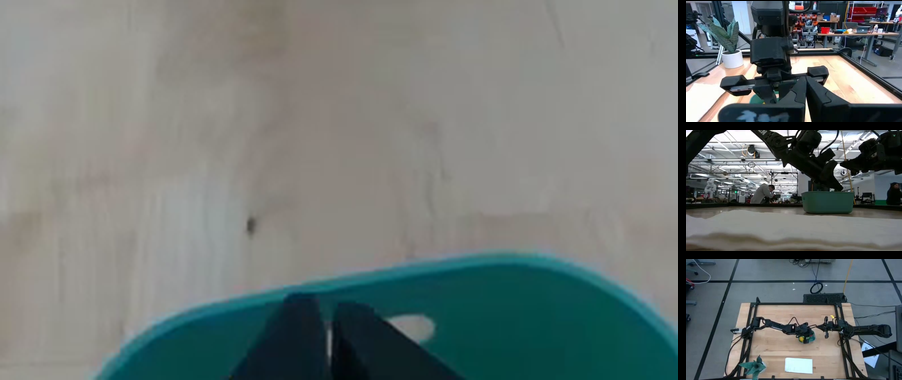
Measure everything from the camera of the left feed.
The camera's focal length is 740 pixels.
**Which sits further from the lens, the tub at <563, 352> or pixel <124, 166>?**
Pixel <124, 166> is more distant.

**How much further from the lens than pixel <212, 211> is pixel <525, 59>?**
Close to 3.3cm.

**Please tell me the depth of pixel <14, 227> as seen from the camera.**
The camera is 21.4cm from pixel <14, 227>.

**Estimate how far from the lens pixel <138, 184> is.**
About 22.3cm.

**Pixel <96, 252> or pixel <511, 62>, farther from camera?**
That's pixel <511, 62>.

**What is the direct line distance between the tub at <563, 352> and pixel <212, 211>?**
Around 11.4cm.

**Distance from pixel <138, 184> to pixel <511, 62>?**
The distance is about 12.7cm.

